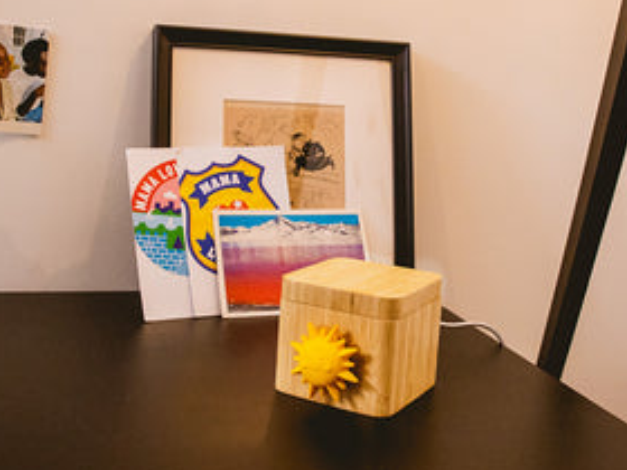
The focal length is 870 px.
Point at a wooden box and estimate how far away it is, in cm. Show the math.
Position in the image: (359, 334)
Opposite edges: (278, 341), (437, 330)
Span in pixels = sqrt((437 - 278)^2 + (341 - 330)^2) = 159 px
True span ≈ 9.4 cm
Distance = focal length * true span / span in pixels = 870 * 9.4 / 159 = 51.4 cm
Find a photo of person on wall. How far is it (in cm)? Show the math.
Position in the image: (14, 79)
Opposite edges: (12, 130), (19, 25)
Span in pixels = sqrt((19 - 12)^2 + (130 - 25)^2) = 105 px
True span ≈ 8.4 cm
Distance = focal length * true span / span in pixels = 870 * 8.4 / 105 = 69.6 cm
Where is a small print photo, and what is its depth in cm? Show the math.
Position in the image: (276, 251)
Opposite edges: (218, 276), (359, 218)
Span in pixels = sqrt((359 - 218)^2 + (276 - 218)^2) = 152 px
True span ≈ 11.6 cm
Distance = focal length * true span / span in pixels = 870 * 11.6 / 152 = 66.4 cm
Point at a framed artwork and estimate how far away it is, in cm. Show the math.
Position in the image: (298, 117)
Opposite edges: (153, 41), (410, 175)
Span in pixels = sqrt((410 - 153)^2 + (175 - 41)^2) = 290 px
True span ≈ 24.7 cm
Distance = focal length * true span / span in pixels = 870 * 24.7 / 290 = 74.1 cm
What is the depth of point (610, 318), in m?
0.902
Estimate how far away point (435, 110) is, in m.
0.797
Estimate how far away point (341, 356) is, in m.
0.502
